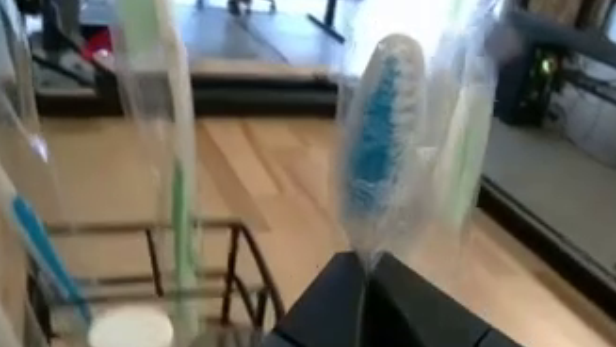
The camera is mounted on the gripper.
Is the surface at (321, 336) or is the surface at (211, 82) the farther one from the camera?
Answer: the surface at (211, 82)
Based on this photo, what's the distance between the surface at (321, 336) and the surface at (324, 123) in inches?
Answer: approximately 21.5 in
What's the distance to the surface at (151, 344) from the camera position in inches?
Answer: approximately 6.4 in
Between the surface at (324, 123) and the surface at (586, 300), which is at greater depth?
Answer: the surface at (324, 123)
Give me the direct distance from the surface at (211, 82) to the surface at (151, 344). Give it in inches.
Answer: approximately 18.7 in
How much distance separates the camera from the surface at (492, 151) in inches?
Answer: approximately 113.9 in
